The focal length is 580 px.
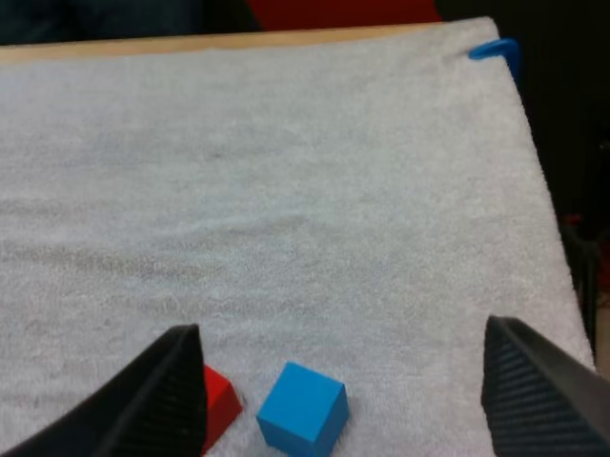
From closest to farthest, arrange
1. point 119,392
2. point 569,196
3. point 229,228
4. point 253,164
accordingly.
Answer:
point 119,392, point 229,228, point 253,164, point 569,196

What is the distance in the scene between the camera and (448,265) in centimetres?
43.5

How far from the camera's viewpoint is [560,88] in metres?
1.007

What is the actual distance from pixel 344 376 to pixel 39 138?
0.399m

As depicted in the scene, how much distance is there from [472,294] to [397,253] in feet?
0.209

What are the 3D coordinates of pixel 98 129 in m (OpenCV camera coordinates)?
(-0.212, -0.107, 0.580)

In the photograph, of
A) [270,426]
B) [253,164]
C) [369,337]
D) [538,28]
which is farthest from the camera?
[538,28]

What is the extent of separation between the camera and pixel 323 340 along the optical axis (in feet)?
1.320

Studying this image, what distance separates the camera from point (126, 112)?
23.46 inches

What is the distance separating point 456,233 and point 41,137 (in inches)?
16.21

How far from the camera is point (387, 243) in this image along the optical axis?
0.454m

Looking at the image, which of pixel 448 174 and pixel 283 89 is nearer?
pixel 448 174

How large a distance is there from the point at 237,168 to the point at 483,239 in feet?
0.735

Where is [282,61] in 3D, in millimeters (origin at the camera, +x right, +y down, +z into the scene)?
(-32, -193, 636)

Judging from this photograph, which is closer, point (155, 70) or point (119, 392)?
point (119, 392)

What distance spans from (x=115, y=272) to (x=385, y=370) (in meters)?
0.224

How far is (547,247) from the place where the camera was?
1.438 feet

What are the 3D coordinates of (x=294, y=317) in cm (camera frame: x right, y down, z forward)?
(-1.3, 5.8, 41.7)

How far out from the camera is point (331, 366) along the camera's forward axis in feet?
1.276

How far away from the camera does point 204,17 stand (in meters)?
0.842

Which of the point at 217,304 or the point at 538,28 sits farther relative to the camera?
the point at 538,28

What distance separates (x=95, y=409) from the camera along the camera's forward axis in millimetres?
85

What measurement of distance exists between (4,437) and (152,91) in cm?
37.4
